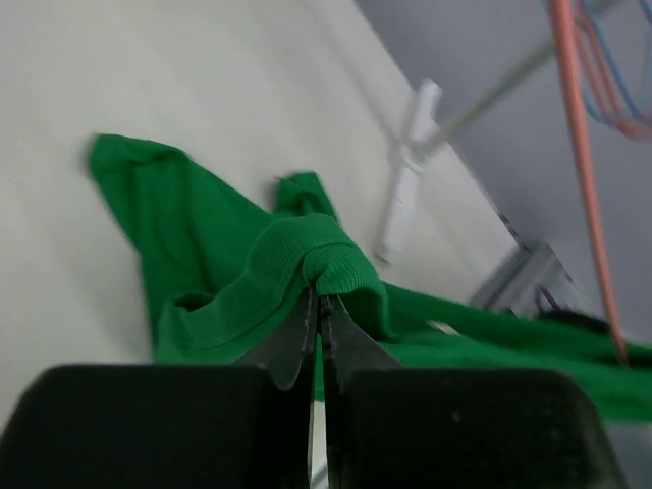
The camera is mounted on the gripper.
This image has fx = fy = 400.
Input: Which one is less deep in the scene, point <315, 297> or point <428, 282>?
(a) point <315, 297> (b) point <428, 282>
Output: a
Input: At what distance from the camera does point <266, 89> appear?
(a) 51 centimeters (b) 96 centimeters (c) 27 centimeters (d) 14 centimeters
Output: a
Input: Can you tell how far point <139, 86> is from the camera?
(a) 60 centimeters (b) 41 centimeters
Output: b
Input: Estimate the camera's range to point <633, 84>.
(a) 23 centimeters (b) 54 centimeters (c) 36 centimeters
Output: b
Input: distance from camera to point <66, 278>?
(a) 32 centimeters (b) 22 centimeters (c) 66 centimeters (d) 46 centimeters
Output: a
